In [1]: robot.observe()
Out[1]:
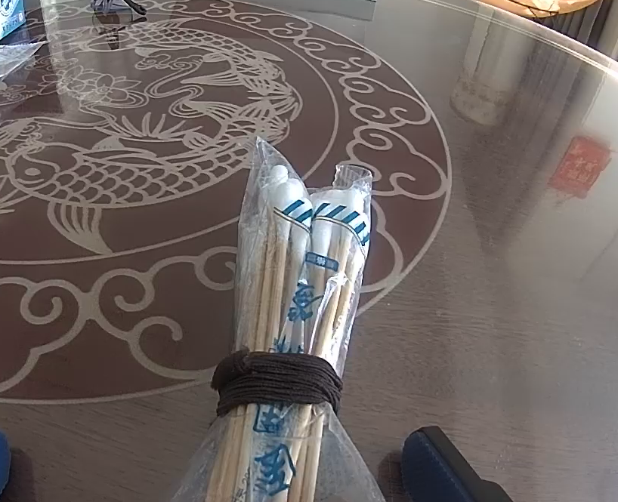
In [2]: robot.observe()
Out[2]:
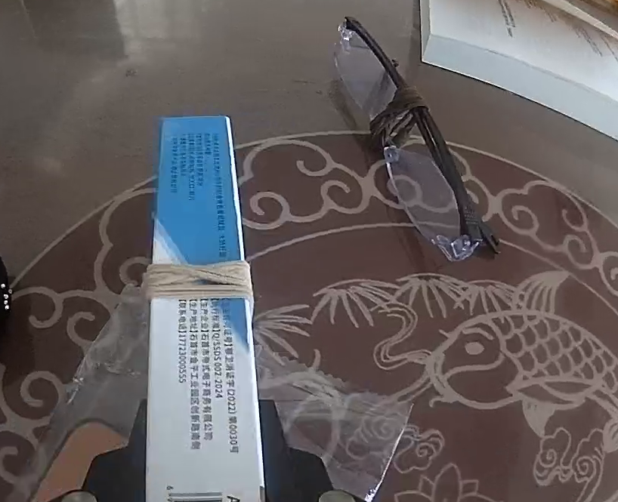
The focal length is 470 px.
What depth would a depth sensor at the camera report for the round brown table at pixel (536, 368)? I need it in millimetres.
160 millimeters
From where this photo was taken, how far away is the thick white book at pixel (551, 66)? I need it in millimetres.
237 millimeters
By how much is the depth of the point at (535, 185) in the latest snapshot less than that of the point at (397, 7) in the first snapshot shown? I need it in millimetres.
177 millimeters
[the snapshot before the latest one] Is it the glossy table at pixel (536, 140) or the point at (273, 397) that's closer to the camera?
the point at (273, 397)
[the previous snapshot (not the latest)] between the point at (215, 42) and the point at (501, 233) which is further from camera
the point at (215, 42)
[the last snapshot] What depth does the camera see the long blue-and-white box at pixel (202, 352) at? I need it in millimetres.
100 millimeters
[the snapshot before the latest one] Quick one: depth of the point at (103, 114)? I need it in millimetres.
202 millimeters
